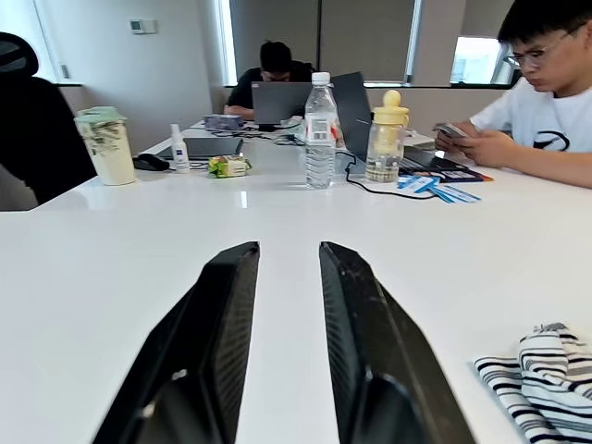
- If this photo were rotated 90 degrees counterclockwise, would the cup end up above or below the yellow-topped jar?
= below
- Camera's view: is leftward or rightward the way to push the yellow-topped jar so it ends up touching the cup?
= leftward
